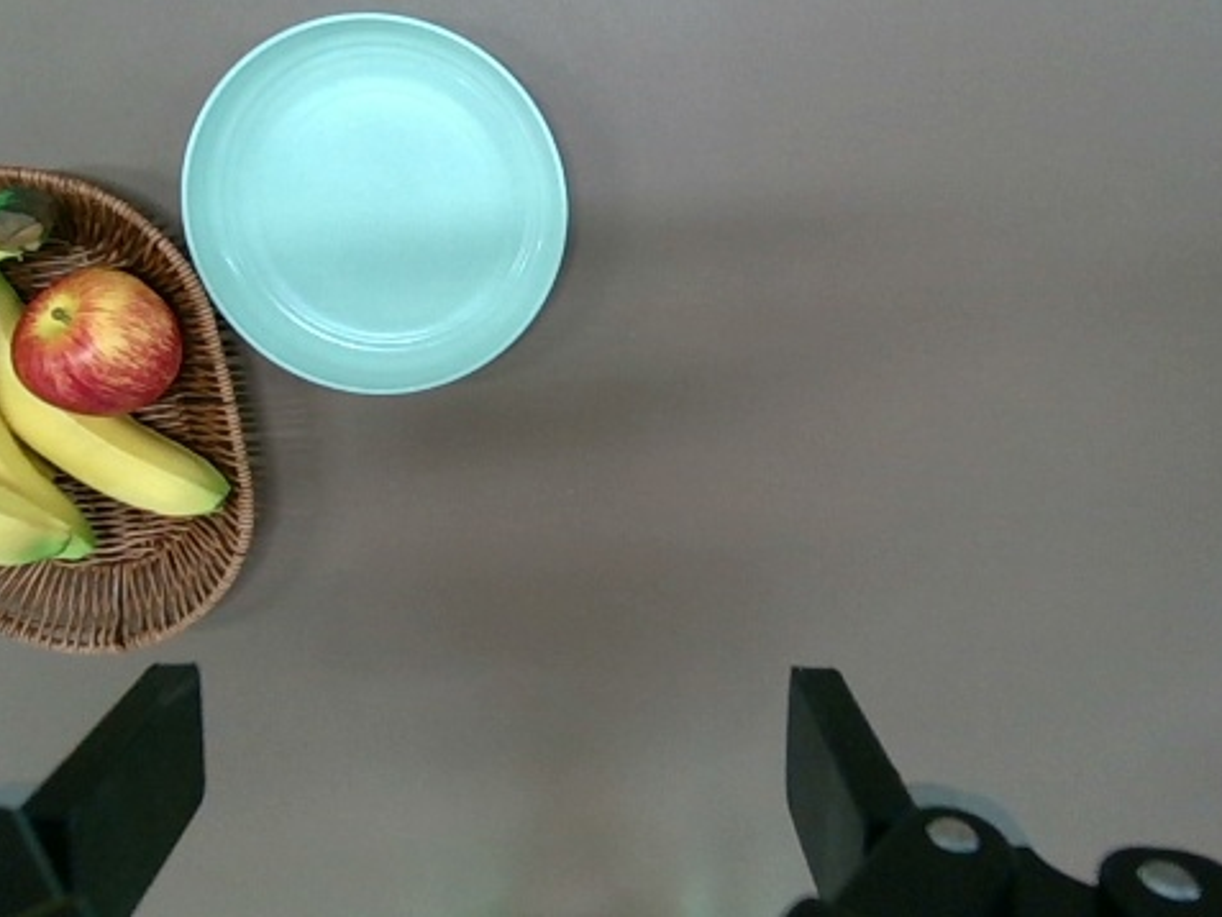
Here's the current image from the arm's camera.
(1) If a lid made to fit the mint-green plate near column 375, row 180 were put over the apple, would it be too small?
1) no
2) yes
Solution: 1)
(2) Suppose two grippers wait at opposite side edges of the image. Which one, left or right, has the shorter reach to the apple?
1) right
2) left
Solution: 2)
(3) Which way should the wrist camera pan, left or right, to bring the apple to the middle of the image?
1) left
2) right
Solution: 1)
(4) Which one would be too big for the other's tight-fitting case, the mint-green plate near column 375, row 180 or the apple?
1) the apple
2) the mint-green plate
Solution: 2)
